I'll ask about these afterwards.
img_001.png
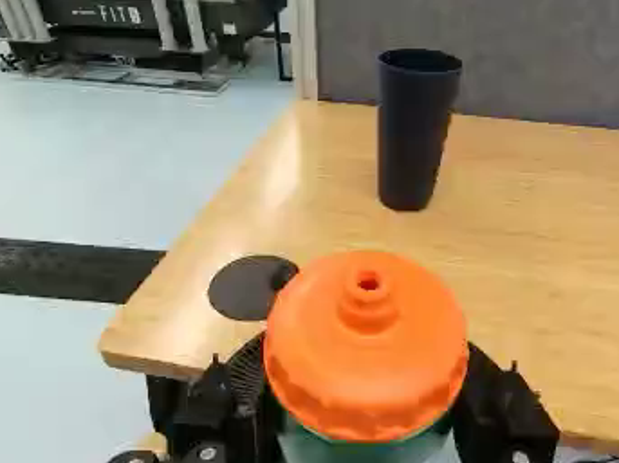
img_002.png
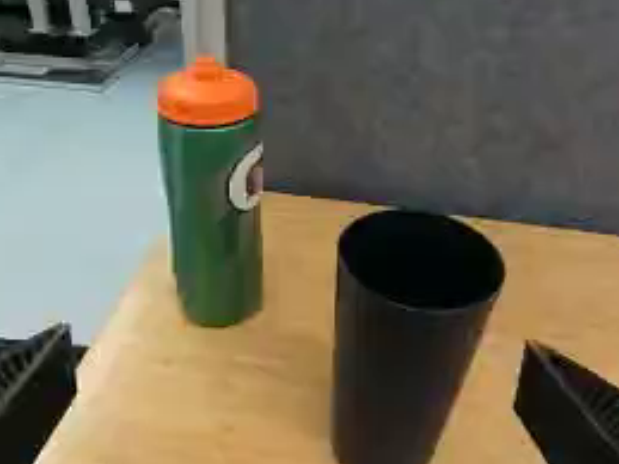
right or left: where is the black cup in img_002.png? right
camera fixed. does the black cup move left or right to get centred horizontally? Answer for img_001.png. left
